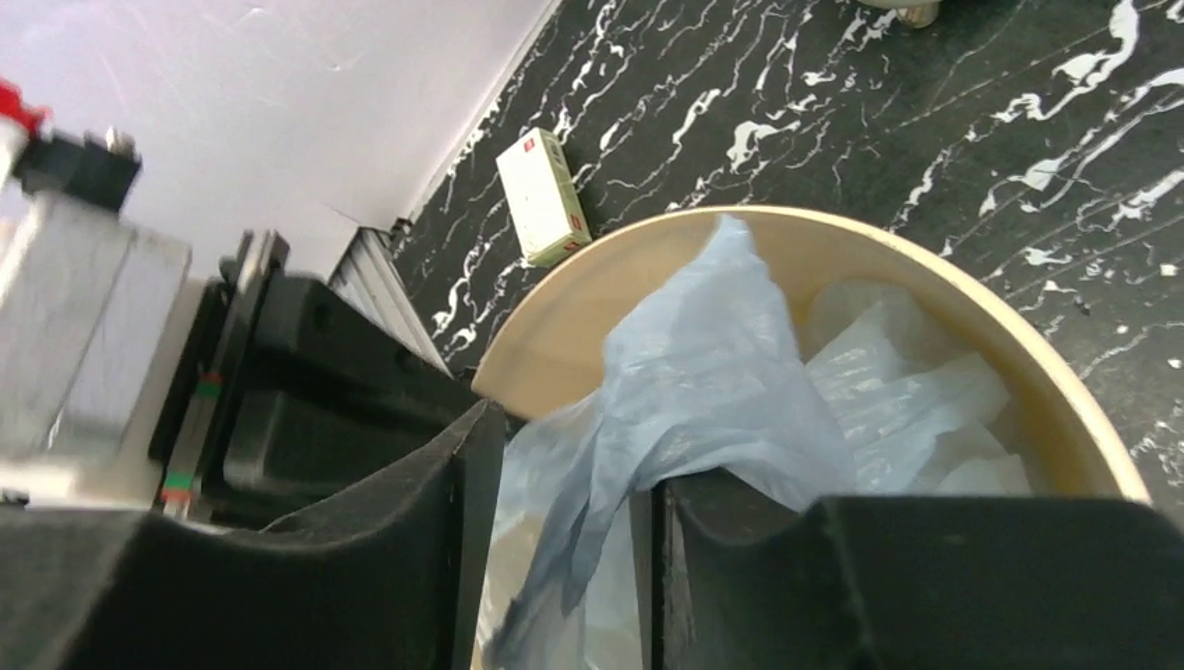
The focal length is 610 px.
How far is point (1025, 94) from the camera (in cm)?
35.5
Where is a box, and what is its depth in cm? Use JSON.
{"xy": [532, 164], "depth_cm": 53.6}
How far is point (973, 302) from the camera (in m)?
0.16
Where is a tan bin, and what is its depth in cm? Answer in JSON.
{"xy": [541, 370], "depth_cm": 26.6}
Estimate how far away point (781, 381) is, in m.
0.13
